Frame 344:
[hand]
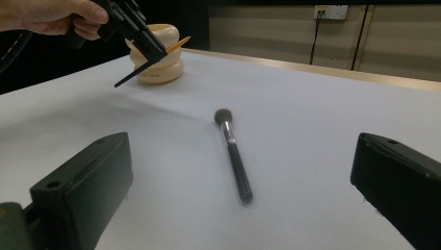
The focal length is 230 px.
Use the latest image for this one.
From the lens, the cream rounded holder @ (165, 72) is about 17.5 inches away.
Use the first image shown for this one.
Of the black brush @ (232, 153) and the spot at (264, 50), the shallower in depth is the black brush @ (232, 153).
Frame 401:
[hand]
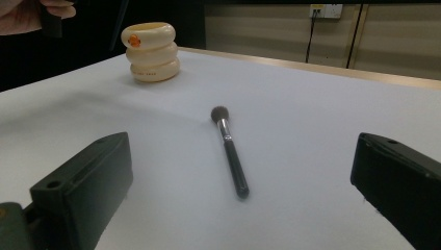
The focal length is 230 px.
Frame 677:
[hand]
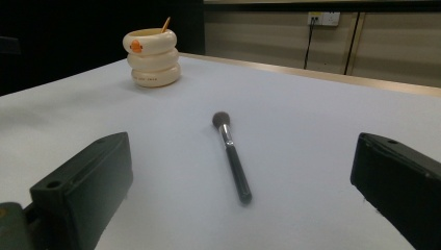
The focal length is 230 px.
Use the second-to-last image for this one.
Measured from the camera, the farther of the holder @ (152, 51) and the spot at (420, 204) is the holder @ (152, 51).
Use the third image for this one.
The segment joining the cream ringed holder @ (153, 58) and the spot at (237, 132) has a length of 9.2 inches.
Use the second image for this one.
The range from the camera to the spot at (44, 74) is 31.3 inches.
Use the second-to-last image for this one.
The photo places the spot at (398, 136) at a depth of 10.2 inches.
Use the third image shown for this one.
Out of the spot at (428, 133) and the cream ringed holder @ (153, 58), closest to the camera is the spot at (428, 133).
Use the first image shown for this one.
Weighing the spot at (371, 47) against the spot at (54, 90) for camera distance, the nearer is the spot at (54, 90).
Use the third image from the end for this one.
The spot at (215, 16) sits 67.6 inches from the camera.
